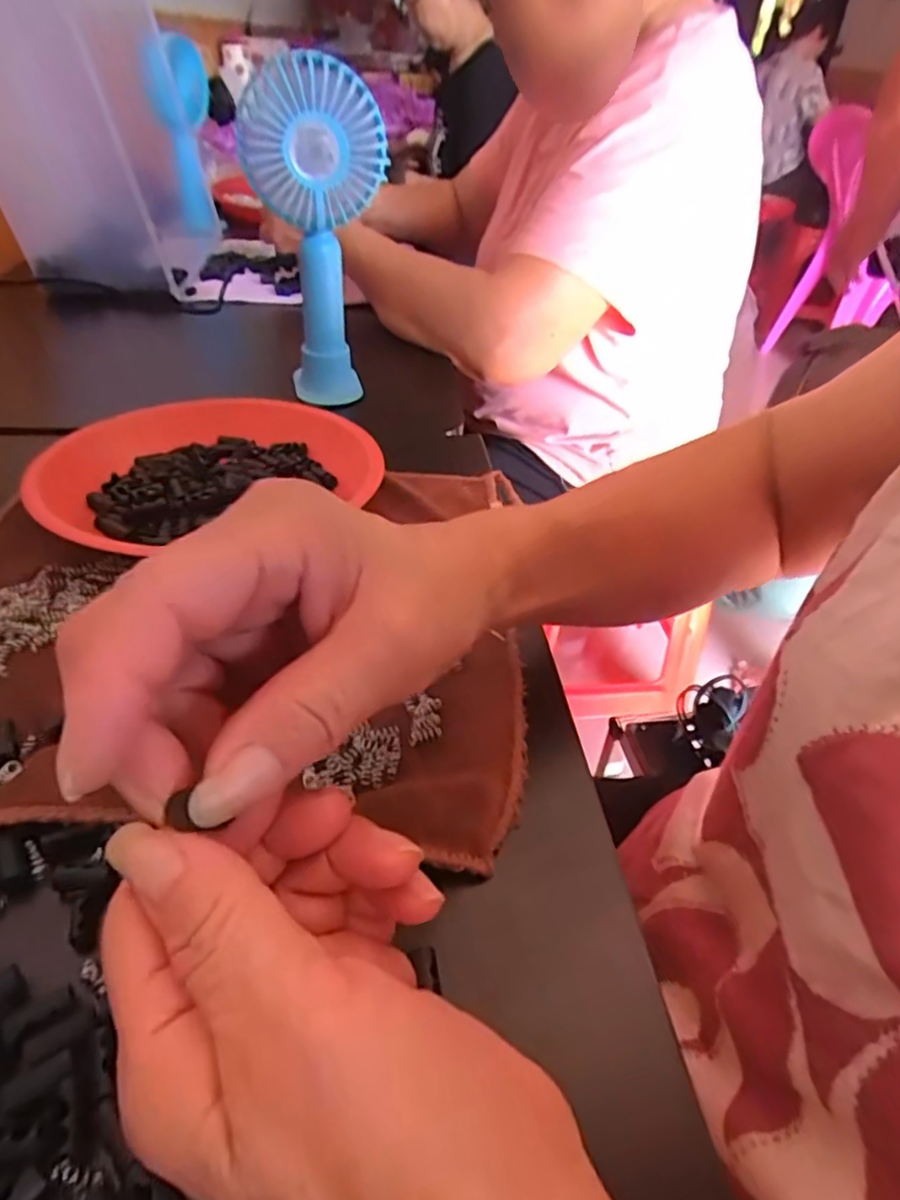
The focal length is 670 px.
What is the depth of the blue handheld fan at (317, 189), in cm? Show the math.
Endpoints: (279, 53), (361, 398)
Actual size ≈ 27.3 cm
Apparent size = √((361 - 279)² + (398 - 53)²) = 355 px
Distance = focal length × actual size / apparent size = 670 × 27.3 / 355 = 51.5 cm
